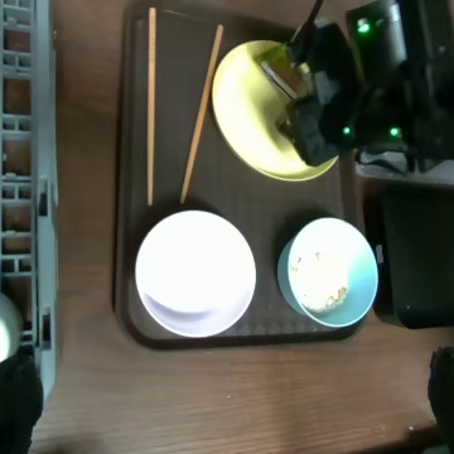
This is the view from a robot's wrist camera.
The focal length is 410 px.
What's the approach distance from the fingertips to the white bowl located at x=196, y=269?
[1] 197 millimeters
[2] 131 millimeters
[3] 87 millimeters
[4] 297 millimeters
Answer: 4
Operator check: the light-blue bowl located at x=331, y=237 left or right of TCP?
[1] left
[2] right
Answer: 2
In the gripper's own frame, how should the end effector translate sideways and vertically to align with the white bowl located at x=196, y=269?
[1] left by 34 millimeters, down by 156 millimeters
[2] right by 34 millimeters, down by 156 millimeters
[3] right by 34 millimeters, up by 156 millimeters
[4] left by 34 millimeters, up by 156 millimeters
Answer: 1
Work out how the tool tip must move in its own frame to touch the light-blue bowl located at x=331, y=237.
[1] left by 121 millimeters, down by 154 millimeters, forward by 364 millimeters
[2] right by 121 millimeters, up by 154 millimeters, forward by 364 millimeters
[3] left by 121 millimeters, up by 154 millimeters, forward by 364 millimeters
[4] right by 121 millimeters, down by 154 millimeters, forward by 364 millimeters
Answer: 4
